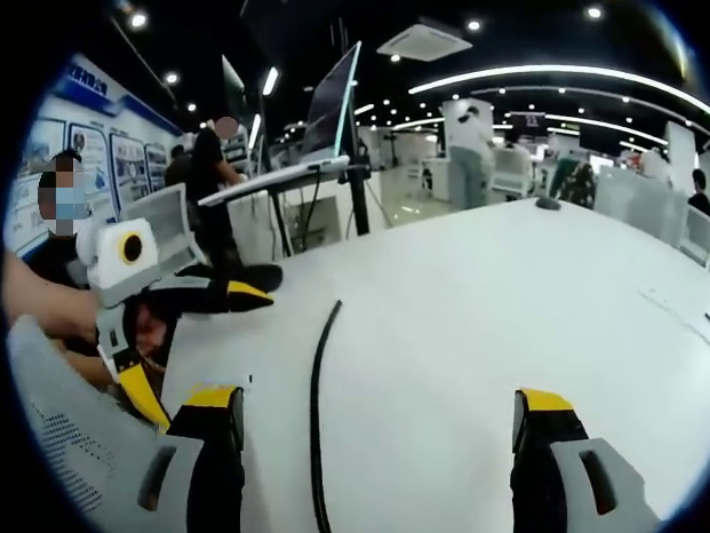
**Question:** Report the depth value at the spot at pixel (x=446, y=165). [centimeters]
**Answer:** 351.1cm

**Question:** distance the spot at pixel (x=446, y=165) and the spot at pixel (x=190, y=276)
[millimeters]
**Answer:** 4052mm

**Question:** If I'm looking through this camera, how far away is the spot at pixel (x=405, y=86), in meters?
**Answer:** 4.280m

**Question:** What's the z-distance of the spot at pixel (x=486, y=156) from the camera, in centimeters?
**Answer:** 275.5cm

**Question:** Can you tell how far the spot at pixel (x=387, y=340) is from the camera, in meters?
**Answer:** 0.205m

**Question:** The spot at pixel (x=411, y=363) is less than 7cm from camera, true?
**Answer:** Nope

